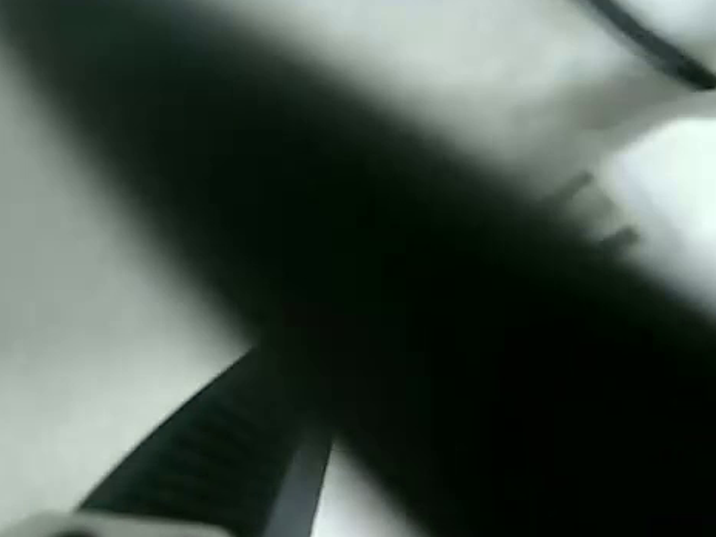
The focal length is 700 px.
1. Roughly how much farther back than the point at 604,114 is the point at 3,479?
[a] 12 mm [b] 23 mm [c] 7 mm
b
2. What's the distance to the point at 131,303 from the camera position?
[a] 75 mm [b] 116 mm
b
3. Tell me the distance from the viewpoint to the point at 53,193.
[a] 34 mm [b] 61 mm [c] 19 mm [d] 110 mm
d
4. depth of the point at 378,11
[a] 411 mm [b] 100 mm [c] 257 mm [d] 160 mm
b
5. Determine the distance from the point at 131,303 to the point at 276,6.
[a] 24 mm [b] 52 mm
b
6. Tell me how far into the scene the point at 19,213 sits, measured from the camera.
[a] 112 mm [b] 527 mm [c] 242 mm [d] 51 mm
a
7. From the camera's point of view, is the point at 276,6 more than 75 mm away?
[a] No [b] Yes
b
